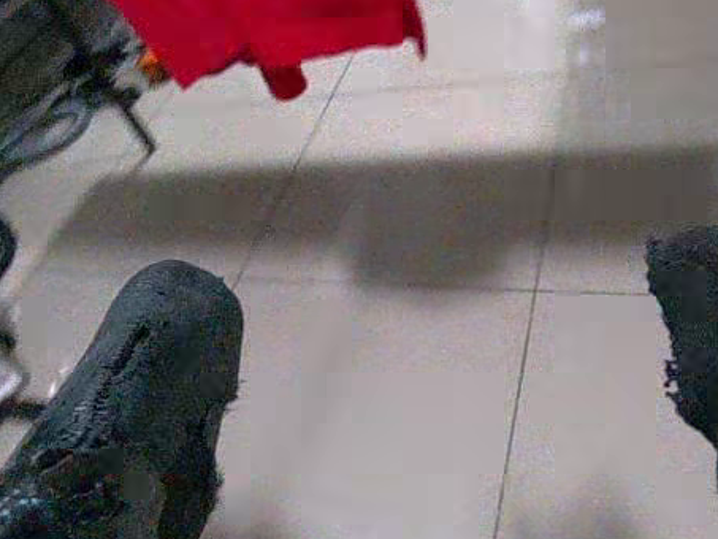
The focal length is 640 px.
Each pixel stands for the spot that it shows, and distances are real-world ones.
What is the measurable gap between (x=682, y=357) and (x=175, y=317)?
0.070 m

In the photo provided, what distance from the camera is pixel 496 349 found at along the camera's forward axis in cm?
89.1

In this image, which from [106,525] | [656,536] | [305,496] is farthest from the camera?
[305,496]

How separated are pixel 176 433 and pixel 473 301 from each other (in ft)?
2.939

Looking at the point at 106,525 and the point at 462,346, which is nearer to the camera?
the point at 106,525

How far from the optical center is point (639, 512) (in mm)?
708

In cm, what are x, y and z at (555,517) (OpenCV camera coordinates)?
(23.0, 28.9, 74.1)

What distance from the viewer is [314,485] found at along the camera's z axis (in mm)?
877

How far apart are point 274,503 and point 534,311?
44.5 cm

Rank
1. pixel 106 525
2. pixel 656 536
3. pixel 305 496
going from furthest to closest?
pixel 305 496, pixel 656 536, pixel 106 525

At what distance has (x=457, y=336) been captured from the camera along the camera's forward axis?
3.034 ft

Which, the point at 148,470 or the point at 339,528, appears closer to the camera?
the point at 148,470

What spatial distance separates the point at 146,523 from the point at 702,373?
0.071 metres

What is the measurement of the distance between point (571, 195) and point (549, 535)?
51.7 cm

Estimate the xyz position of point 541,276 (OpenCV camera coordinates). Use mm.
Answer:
(272, 11, 934)

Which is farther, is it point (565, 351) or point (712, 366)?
point (565, 351)

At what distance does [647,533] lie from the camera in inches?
27.30

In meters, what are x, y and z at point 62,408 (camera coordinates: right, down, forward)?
(-0.030, 0.014, 0.067)

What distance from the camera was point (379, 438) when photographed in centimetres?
88.0

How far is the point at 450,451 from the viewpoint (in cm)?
83.3

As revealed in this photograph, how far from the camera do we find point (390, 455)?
859 millimetres

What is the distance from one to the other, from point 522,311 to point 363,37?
605mm

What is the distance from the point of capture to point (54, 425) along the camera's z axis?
0.065 meters
